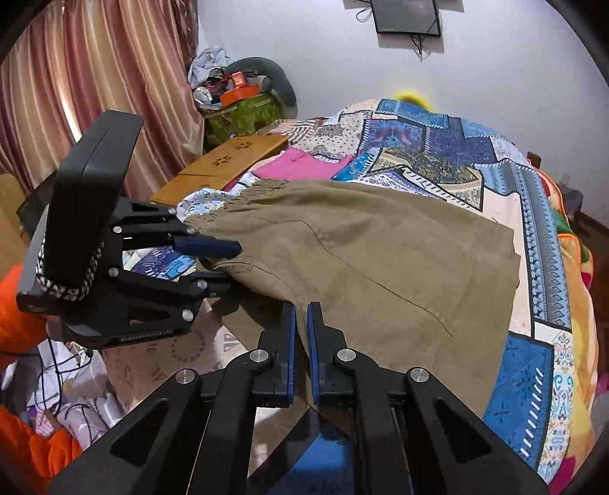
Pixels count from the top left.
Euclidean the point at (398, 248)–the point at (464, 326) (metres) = 0.097
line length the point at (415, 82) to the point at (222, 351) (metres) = 1.624
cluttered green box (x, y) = (243, 110)
